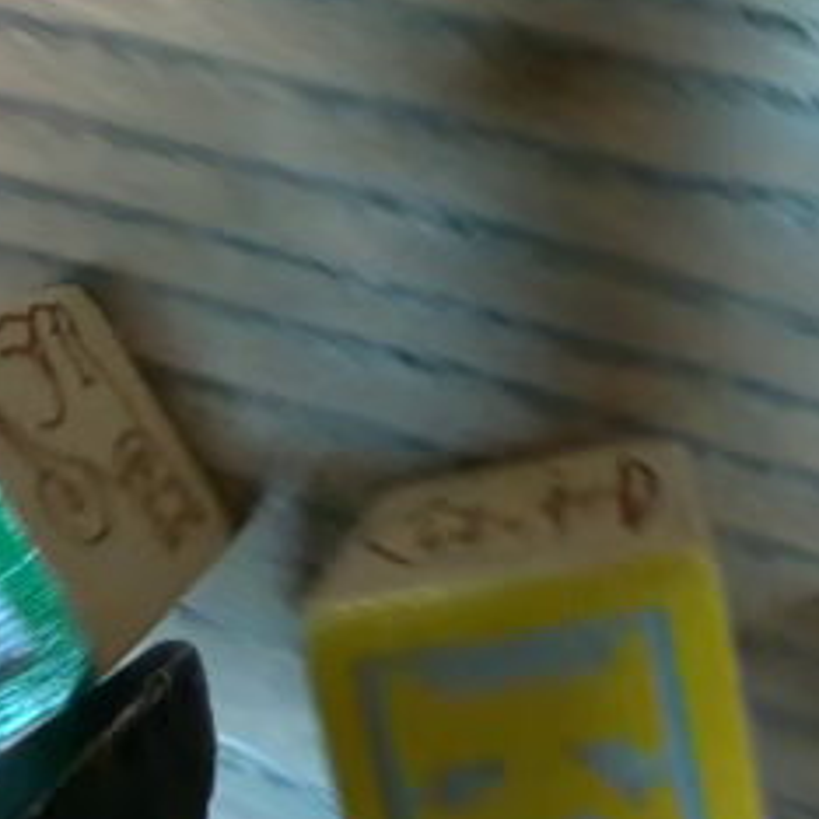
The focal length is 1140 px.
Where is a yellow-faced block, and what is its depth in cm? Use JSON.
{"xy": [526, 666], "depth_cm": 7.8}
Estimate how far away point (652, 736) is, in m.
0.078
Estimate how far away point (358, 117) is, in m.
0.105
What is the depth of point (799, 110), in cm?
10.3
